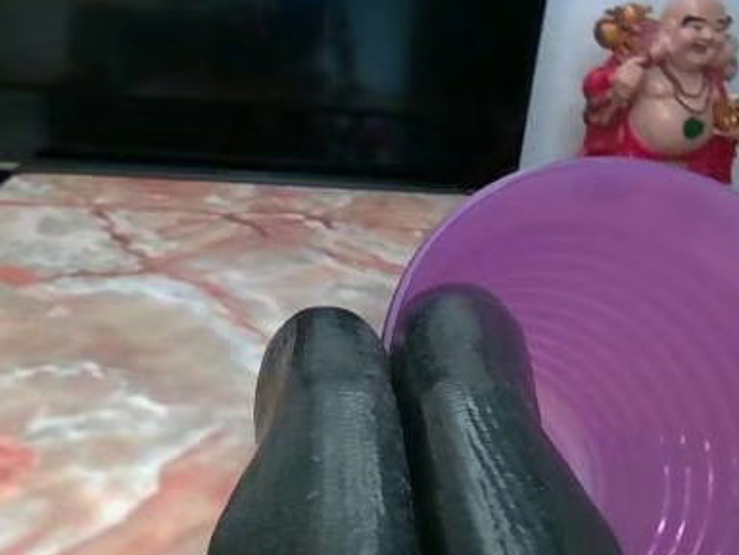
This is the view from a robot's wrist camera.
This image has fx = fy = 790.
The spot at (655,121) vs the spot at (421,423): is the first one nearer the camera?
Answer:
No
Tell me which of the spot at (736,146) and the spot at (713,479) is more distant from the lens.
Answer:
The spot at (736,146)
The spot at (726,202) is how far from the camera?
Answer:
12.5 centimeters
